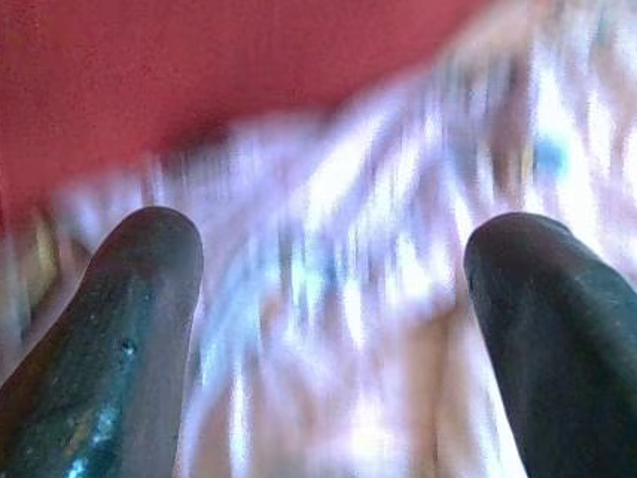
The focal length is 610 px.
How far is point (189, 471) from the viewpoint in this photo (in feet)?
1.378

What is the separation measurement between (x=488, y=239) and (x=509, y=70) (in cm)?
76.5

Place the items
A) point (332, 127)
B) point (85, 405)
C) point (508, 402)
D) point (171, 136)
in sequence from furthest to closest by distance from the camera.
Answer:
point (332, 127), point (171, 136), point (508, 402), point (85, 405)

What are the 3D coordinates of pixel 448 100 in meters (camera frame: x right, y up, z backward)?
(0.159, 0.170, -0.740)

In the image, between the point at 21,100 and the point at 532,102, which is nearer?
the point at 21,100

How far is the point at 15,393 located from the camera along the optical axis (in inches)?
2.35

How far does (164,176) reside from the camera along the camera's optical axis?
479 millimetres

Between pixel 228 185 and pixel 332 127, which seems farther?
pixel 332 127

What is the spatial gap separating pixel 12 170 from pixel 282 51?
0.669 feet

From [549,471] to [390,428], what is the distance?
1.137 feet

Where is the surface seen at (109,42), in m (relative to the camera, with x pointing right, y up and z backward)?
(-0.107, 0.100, -0.299)

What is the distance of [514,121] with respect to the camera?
71.8 cm

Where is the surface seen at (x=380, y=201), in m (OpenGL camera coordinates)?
(0.058, 0.036, -0.585)

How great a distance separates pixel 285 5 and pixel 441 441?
29.5cm

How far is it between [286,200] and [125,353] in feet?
1.469

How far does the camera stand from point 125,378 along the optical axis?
0.203ft

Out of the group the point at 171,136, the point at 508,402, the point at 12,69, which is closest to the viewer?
the point at 508,402

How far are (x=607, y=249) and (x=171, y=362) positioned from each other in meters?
0.620

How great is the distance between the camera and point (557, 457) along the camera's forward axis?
0.251 ft

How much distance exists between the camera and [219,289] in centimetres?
45.0

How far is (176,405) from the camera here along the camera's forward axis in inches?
3.23

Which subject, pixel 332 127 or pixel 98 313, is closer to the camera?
pixel 98 313

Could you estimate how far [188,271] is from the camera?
9.3 cm
